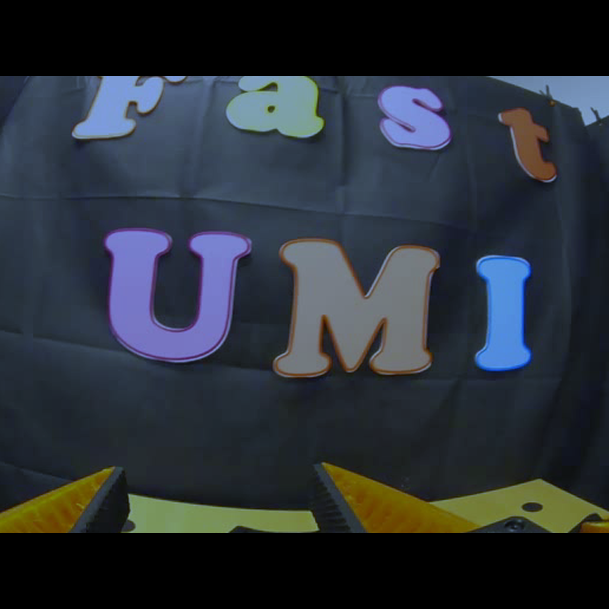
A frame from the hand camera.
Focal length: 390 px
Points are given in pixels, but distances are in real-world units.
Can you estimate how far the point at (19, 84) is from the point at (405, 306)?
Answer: about 1.266 metres
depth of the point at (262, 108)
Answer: about 0.762 metres
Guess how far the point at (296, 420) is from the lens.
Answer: about 0.696 metres
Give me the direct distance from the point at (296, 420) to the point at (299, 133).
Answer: about 0.687 metres
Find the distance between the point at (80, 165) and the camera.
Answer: about 0.709 metres
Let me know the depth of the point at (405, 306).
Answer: about 0.719 metres
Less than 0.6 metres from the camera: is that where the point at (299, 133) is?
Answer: no
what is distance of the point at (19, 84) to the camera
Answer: about 0.683 metres
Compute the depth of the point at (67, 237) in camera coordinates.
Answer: about 0.683 metres
